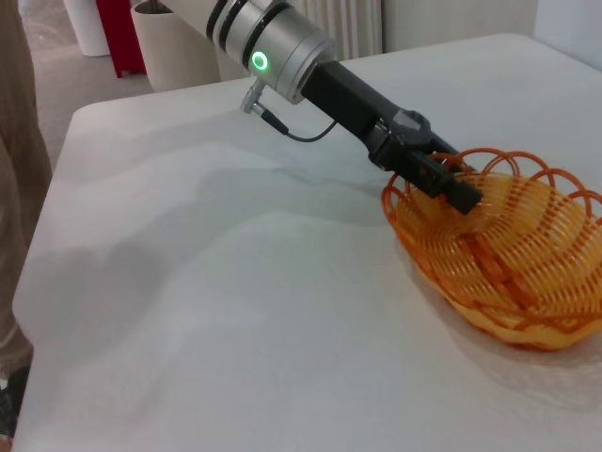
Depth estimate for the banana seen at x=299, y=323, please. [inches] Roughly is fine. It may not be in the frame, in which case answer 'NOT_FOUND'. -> NOT_FOUND
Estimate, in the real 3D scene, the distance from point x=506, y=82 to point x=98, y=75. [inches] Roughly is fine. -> 96
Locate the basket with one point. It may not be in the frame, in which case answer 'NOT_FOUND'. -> x=513, y=255
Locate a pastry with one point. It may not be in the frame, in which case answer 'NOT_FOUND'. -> NOT_FOUND
